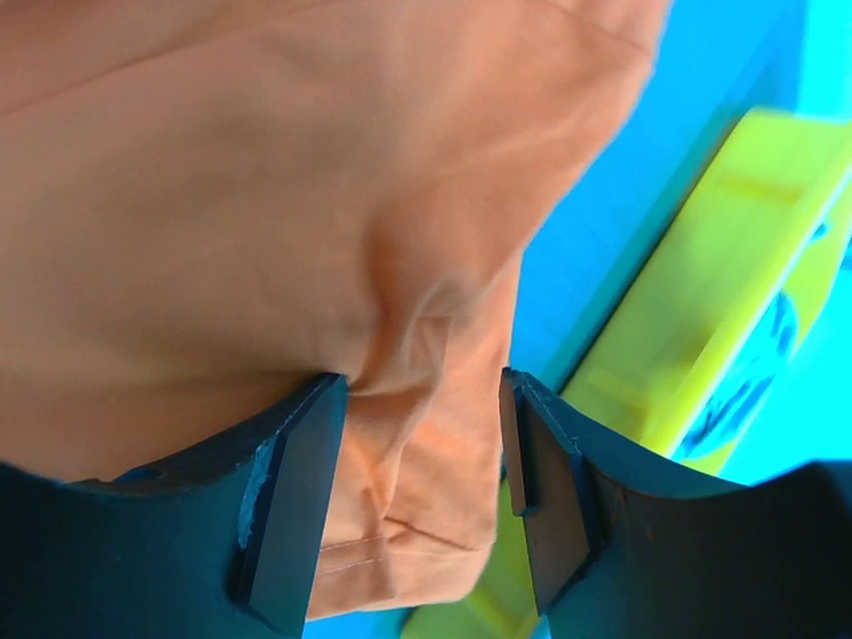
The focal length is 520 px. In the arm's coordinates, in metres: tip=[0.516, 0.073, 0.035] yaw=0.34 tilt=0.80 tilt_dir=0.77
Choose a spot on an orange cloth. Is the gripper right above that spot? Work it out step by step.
Orange cloth: pixel (261, 193)
Spot straight below the gripper: (416, 380)
Error right in the picture: about -0.030 m
Error up in the picture: about 0.058 m
Picture right, in the arm's axes = (cos(yaw), sin(yaw)) = (cos(0.34), sin(0.34)) = (0.943, 0.333)
Picture up, in the arm's axes = (-sin(yaw), cos(yaw)) = (-0.333, 0.943)
Move = error right * picture right + error up * picture up = -0.030 * (0.943, 0.333) + 0.058 * (-0.333, 0.943) = (-0.048, 0.045) m
Goal = tip + move = (0.516, 0.073) + (-0.048, 0.045) = (0.468, 0.118) m
Length of the move = sqrt((-0.048)^2 + 0.045^2) = 0.066 m
Lined up (within 0.02 m)? 0.066 >= 0.02, so no
